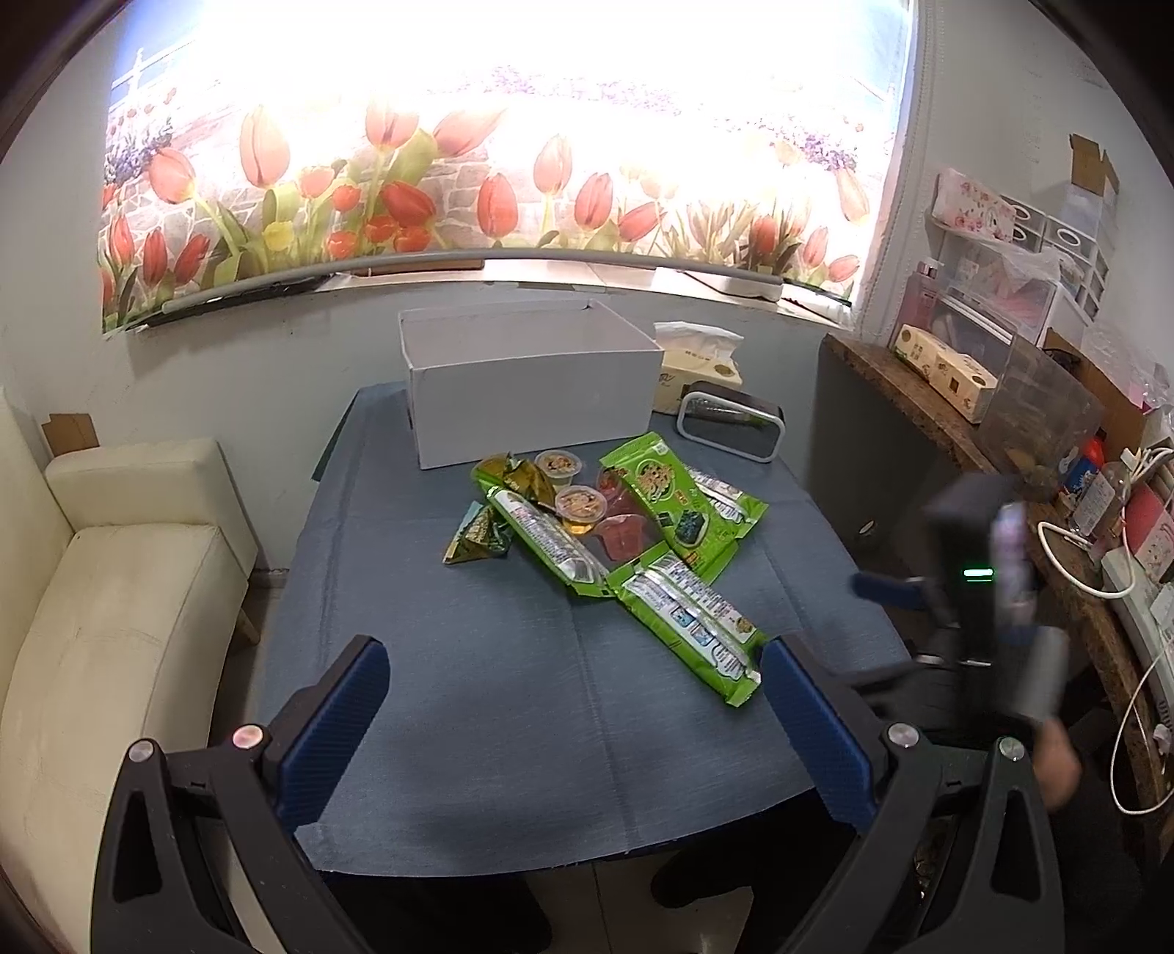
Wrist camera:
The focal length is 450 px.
Is the blue cloth seen at (536,733) closer to the camera or farther from it than the tissue box seen at (682,369)? closer
Please state whether the white box seen at (527,376) is down or up from the blue cloth seen at (536,733) in the image frame. up
Where is the blue cloth seen at (536,733) vertically in the frame compared to the tissue box seen at (682,369), up or down? down
Imagine the robot picked up the blue cloth seen at (536,733) and placed it at the large green packet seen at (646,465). Would it have moved the object closer to the camera or farther from the camera? farther
Going by the picture alone, is the large green packet up or down from the blue cloth seen at (536,733)? One word. up
